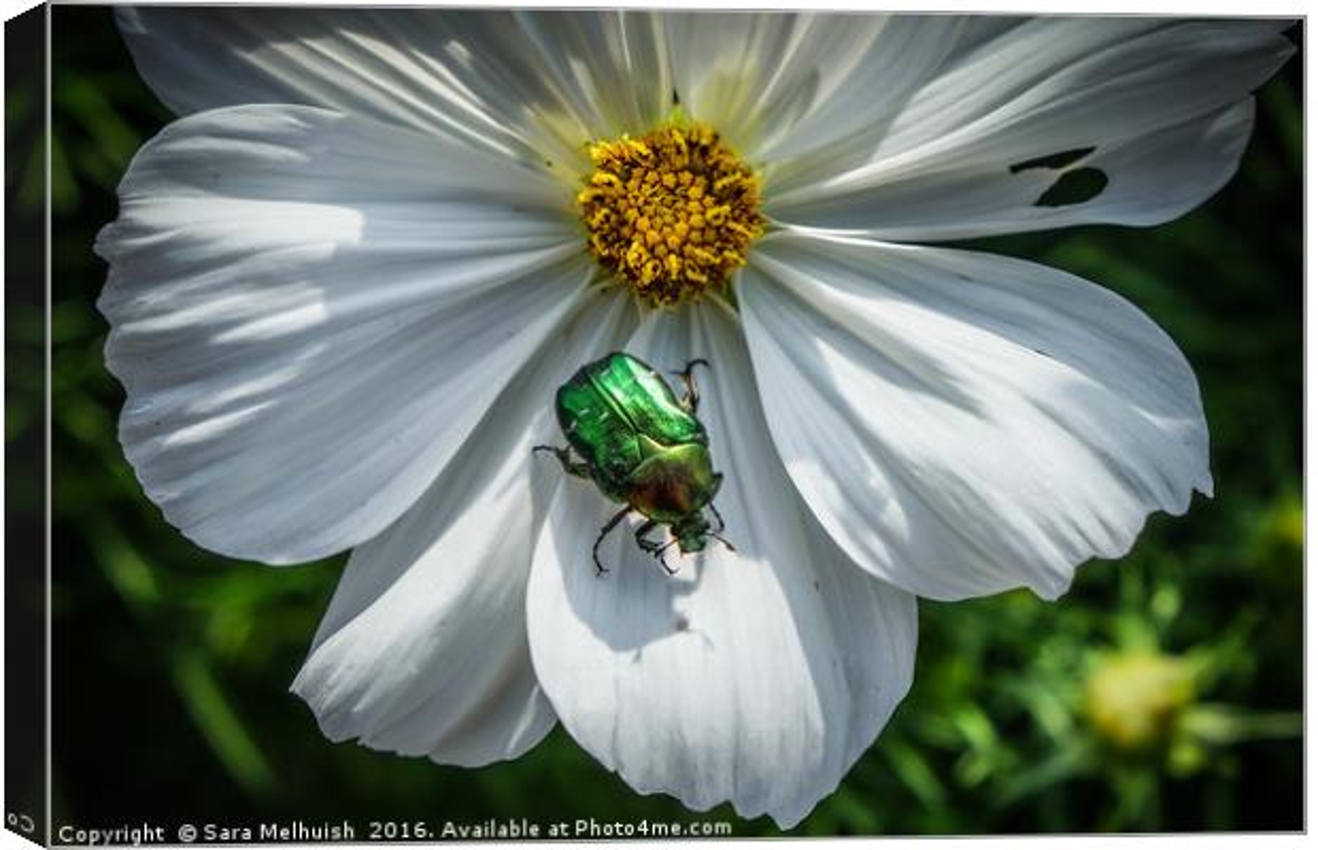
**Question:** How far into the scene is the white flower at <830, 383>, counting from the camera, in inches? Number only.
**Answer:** 9.0

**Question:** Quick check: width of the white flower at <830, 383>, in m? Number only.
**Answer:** 0.084

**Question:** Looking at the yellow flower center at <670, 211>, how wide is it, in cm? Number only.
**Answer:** 1.4

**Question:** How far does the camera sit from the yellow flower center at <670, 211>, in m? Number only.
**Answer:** 0.224

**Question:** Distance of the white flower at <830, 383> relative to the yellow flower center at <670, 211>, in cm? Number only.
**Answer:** 1.9

